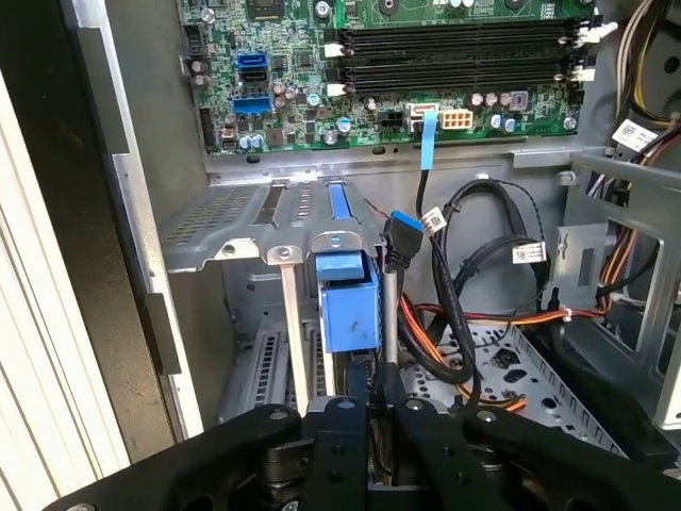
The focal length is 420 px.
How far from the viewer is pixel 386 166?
29.6 centimetres

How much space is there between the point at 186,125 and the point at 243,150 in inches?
1.52

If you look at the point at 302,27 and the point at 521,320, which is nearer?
the point at 302,27

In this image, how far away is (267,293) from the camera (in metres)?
0.33

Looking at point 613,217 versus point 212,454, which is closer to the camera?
point 212,454

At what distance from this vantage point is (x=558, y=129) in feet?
0.92

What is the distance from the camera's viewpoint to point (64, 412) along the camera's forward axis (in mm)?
360

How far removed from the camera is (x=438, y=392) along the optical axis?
27.9 cm

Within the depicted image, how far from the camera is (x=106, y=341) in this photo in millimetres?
138

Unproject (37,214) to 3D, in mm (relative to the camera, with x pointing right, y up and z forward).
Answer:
(-219, 33, 299)

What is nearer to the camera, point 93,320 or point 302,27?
point 93,320

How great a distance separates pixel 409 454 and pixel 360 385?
0.04 metres

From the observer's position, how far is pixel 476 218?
1.032 ft

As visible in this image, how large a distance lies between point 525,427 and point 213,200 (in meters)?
0.20

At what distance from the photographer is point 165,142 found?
0.695 feet

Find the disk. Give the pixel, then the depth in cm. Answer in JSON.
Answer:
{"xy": [348, 303], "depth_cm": 15.7}

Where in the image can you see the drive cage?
[229,228]

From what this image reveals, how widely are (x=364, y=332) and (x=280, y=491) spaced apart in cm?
7.0

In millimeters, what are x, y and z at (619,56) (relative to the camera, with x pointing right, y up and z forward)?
(182, 133, 272)
